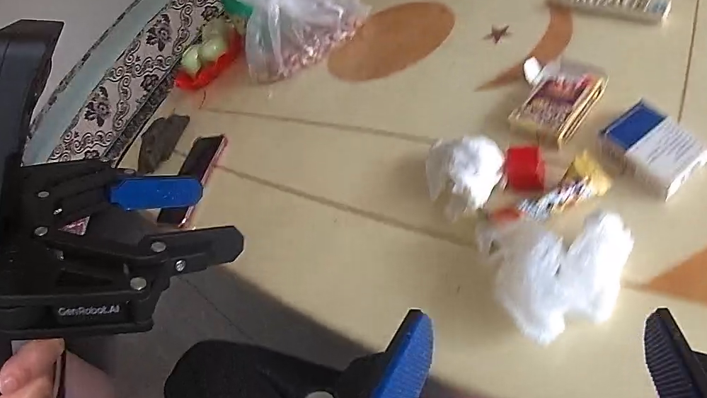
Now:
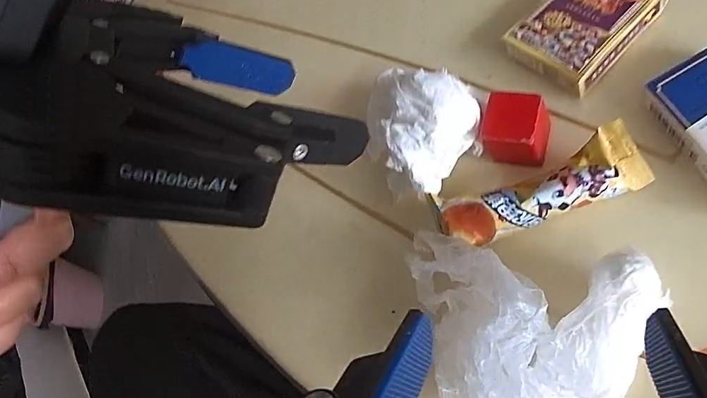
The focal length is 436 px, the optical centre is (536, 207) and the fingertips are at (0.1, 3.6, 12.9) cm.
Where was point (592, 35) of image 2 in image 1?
[563, 109]
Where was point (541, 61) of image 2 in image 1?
[534, 129]
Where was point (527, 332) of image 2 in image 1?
[553, 253]
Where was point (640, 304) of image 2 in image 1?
[612, 232]
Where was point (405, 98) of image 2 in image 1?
[459, 152]
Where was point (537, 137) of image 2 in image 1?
[539, 170]
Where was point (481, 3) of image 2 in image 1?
[489, 100]
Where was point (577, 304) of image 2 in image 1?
[578, 235]
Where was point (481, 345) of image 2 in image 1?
[528, 264]
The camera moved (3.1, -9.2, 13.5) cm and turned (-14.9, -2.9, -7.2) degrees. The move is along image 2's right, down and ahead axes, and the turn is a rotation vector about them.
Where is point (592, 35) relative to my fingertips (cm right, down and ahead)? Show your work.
In image 1: (563, 109)
Lens distortion: too large to triangulate
Estimated depth ≈ 24.1 cm
Right of the camera ≈ 3.3 cm
Down from the camera ≈ -10.2 cm
Offset = (right, down, depth) − fingertips = (3.3, -10.2, 24.1) − (0.1, 3.6, 12.9) = (3.2, -13.8, 11.2) cm
Between the fingers? no
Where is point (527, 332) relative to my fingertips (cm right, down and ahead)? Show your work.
In image 1: (553, 253)
Lens distortion: small
With the camera's turn undone = (553, 253) rotated by (14.9, 2.9, 7.2) degrees = (577, 142)
Disparity in y = 142 − 332 = -190 px
Pixels from centre = 142 − 207 = -65 px
Depth = (focal length × move down − pixels from centre × move ahead) ÷ disparity = (436 × (-9.2) − (-65) × 13.5) ÷ (-190) = (-4011.2 − (-877.5)) ÷ (-190) = -3133.7 ÷ (-190) = 16.5 cm
Right of the camera ≈ -0.4 cm
Down from the camera ≈ 4.9 cm
Offset = (right, down, depth) − fingertips = (-0.4, 4.9, 16.5) − (0.1, 3.6, 12.9) = (-0.5, 1.3, 3.6) cm
Between the fingers? no
